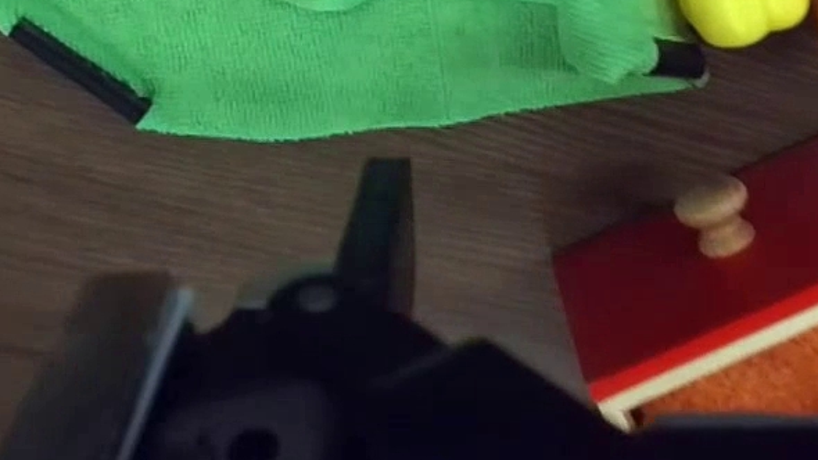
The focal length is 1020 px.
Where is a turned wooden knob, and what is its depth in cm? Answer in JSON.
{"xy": [709, 208], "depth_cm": 30.6}
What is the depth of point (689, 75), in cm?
33.2
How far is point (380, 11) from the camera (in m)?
0.340
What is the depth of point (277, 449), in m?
0.115
